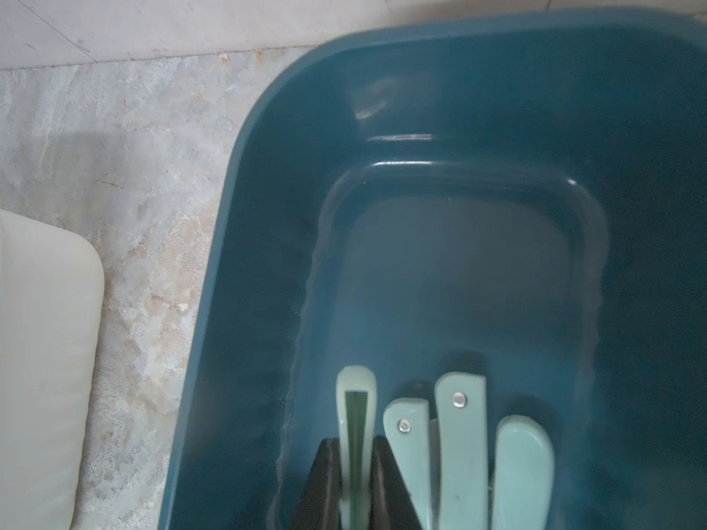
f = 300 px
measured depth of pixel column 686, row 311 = 0.094 metres
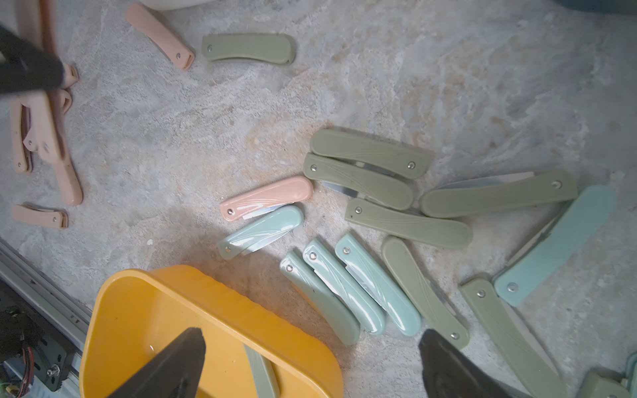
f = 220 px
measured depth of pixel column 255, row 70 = 0.229 metres
